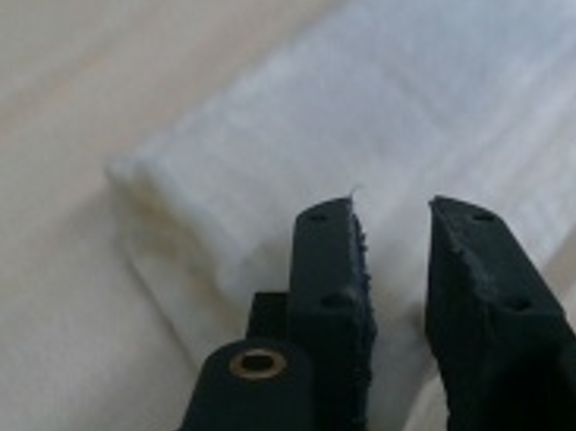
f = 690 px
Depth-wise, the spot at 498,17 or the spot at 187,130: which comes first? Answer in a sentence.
The spot at 187,130 is closer to the camera.
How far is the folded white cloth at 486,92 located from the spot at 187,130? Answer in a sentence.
The distance is about 70 millimeters.
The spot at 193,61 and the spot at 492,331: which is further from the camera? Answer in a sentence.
The spot at 193,61 is deeper.
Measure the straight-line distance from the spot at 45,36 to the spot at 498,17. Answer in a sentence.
It comes to 110 millimeters.
